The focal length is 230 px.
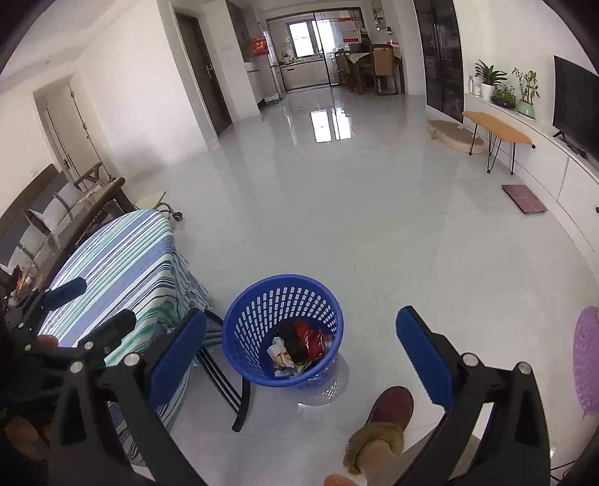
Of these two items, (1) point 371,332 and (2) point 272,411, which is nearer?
(2) point 272,411

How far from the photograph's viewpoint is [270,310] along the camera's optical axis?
582 mm

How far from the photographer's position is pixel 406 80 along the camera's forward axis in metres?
2.692

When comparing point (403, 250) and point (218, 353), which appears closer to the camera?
point (218, 353)

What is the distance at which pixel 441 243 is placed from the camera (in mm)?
803

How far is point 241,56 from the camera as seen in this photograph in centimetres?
256.0

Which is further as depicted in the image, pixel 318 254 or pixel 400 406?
pixel 318 254

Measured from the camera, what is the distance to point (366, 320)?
2.199 ft

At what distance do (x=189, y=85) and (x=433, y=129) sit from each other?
253.6 centimetres

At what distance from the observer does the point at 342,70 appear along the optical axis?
3580mm

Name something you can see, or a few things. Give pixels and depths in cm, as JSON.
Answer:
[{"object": "table", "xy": [124, 262], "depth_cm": 35.8}, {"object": "trash", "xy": [299, 348], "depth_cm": 53.7}]

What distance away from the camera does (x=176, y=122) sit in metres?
2.088

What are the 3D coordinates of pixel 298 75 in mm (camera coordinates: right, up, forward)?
(-19, 4121, 4383)

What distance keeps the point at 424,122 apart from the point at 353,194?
153.0 cm

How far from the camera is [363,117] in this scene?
2148 millimetres

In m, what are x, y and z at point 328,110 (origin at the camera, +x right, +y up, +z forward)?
(0.381, 1.791, 2.612)

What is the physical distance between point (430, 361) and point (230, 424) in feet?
2.225

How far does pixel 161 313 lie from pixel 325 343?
0.405 metres
